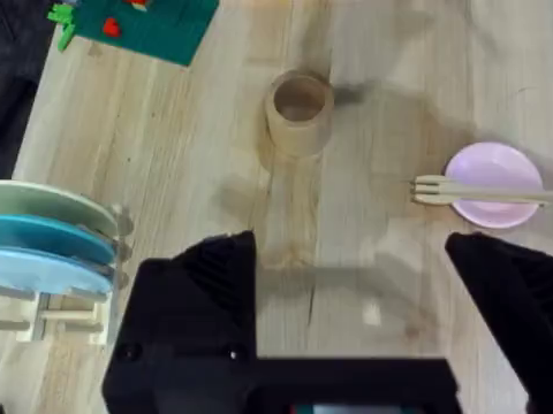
How far apart are the tan cup at 297,109 and the plate rack at 37,319 in real space, point to point? Measure in centimeters. Answer: Best guess: 30.2 centimeters.
How far away does the tan cup at 297,109 sit from the point where this was shot? Measure in centimeters. Answer: It's roughly 39.3 centimeters from the lens.
In this photo, does the point at 494,380 lie less than 65 centimeters from the point the shot was taken from? Answer: yes
How distant is the wooden fork at 479,192 from the small pink plate at 500,170? Measure in centimeters. Answer: About 3.5 centimeters, straight-line.
how far away is the plate rack at 37,319 from the camera in this shot
Measure in centimeters. Answer: Maybe 36.2 centimeters.
So how far away from us is the point at 438,190 in this picture? Measure in centimeters. Answer: The camera is 37.0 centimeters from the point at 438,190.
